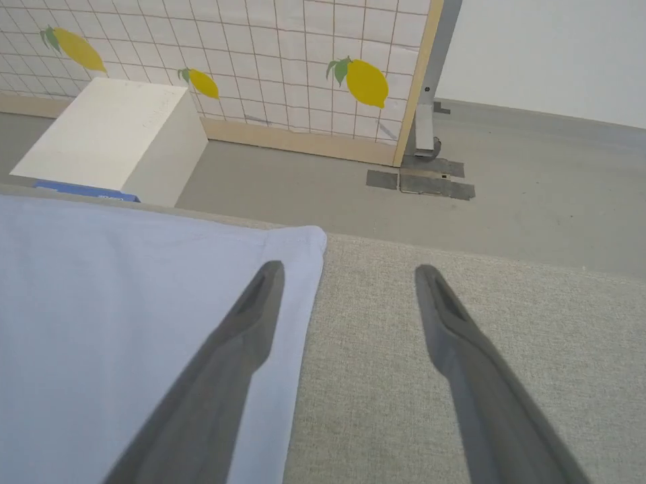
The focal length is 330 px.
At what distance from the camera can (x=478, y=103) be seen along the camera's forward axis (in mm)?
806

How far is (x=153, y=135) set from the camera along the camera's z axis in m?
0.63

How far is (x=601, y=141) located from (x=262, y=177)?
34.11 inches

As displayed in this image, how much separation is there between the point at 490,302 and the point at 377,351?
0.10 meters

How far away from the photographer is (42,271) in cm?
24.1

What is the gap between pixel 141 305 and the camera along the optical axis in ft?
0.74

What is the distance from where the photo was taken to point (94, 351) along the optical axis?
20.8 cm

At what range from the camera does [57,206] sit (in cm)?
28.3

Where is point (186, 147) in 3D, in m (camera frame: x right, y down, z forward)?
(-0.298, -0.208, 0.740)

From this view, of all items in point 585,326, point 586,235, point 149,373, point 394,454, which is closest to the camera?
point 394,454

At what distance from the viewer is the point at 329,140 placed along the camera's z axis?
75.0cm

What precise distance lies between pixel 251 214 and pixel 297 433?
0.57m

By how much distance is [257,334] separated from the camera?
8.4 cm

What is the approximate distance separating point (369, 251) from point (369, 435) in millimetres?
128

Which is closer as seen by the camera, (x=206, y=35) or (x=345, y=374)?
(x=345, y=374)

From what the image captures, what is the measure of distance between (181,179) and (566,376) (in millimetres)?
750

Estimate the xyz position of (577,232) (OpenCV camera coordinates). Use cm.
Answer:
(54.6, -2.1, 67.9)

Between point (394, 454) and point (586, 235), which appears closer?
point (394, 454)

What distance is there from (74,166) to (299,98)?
429mm

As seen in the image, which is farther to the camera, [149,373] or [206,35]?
[206,35]

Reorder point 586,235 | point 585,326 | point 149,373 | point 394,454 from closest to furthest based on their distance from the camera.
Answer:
point 394,454 → point 149,373 → point 585,326 → point 586,235

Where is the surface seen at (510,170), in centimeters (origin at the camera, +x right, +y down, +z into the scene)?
(45.0, -17.1, 76.9)

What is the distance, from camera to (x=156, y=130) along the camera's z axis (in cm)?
63.7
